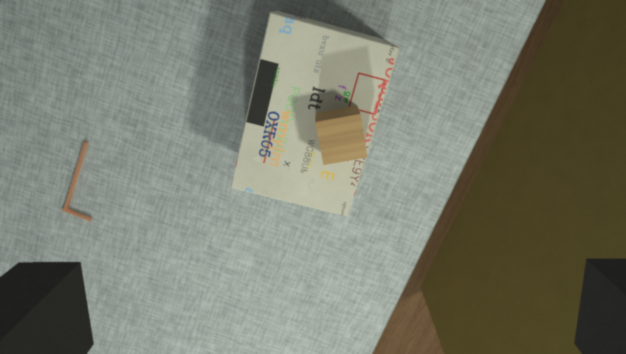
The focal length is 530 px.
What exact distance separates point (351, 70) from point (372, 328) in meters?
0.296

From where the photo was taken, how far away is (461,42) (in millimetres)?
464

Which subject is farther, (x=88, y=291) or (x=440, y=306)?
(x=440, y=306)

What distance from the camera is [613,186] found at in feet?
2.737

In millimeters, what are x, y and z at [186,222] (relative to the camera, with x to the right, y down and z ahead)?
(-125, 45, 521)

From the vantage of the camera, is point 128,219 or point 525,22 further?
point 128,219

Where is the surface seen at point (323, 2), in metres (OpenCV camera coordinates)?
(0.009, -0.151, 0.455)

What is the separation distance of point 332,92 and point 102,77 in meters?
0.224

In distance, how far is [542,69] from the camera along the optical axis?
121.2 cm

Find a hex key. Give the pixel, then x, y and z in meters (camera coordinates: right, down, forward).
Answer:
(74, 184), at (-0.229, 0.007, 0.505)

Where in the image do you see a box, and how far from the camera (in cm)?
(291,101), 39.2 cm

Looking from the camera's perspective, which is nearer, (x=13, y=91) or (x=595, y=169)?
(x=13, y=91)

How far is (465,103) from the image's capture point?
0.481 m

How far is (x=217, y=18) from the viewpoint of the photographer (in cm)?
46.0

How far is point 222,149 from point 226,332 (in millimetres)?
203

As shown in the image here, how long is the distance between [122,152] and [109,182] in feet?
0.113

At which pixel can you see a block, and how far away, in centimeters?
(340, 135), 36.8 centimeters

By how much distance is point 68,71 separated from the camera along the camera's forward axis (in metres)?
0.475

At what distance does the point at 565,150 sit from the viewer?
1.004 meters

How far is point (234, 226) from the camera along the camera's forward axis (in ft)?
1.712
